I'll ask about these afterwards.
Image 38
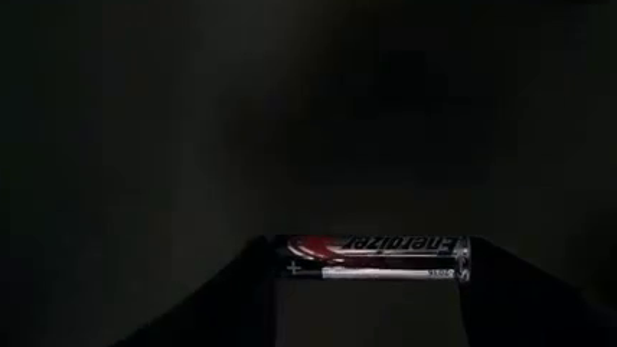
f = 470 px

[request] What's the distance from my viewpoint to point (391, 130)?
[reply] 16.8 centimetres
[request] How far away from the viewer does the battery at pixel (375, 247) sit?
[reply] 9.9 centimetres
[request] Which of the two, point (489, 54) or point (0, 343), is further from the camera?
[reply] point (0, 343)
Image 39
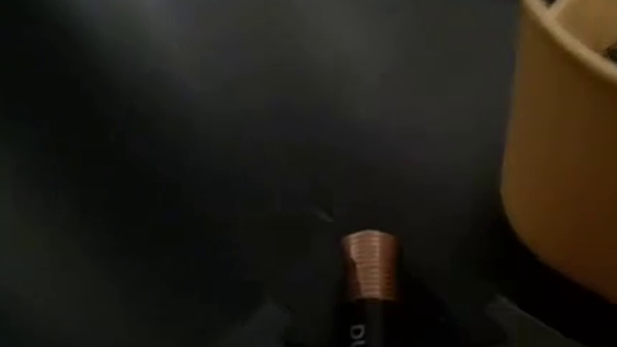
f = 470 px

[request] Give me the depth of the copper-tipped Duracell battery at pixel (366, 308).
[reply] 9.2 centimetres
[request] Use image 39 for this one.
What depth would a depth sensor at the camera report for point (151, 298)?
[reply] 10.8 centimetres
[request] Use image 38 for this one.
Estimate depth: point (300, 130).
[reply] 17.1 centimetres
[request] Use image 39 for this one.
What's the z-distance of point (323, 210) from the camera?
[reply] 11.8 centimetres
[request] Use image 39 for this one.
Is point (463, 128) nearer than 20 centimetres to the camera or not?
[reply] yes
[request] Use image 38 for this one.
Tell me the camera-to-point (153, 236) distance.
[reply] 18.5 centimetres
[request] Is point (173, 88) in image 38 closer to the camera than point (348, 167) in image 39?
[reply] no
